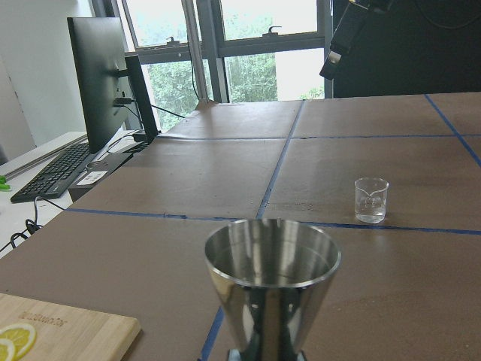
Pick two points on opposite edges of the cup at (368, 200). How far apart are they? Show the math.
Physical size ≈ 4.4 cm
Opposite edges: (355, 200), (385, 200)
Size in pixels = 385 − 355 = 30 px
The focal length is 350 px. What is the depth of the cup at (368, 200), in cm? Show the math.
Depth = focal length × physical size / size in pixels = 350 × 4.4 / 30 = 51.3 cm
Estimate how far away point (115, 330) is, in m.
0.391
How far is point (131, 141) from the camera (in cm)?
127.3
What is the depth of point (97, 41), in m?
0.893
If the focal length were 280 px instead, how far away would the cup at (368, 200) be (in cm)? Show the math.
Depth = focal length × physical size / size in pixels = 280 × 4.4 / 30 = 41.1 cm
